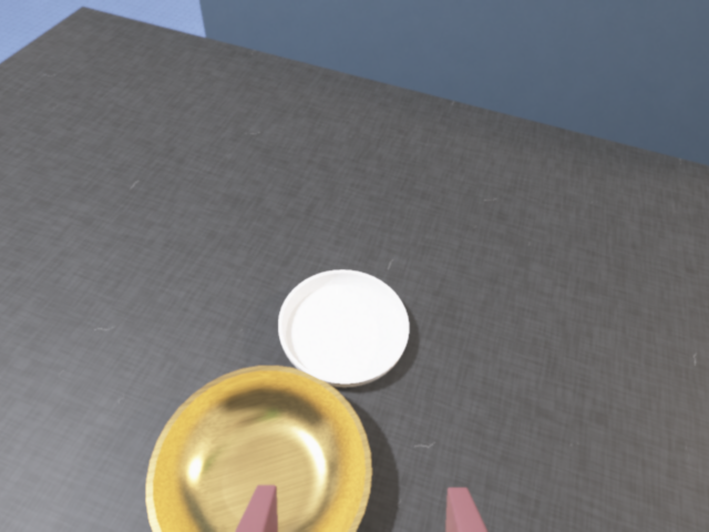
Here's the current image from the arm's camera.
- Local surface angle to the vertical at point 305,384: 29 deg
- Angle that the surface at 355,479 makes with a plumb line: 34 deg
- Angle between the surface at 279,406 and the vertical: 50 deg
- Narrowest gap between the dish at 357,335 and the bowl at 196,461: 1.0cm
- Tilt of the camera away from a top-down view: 37 deg
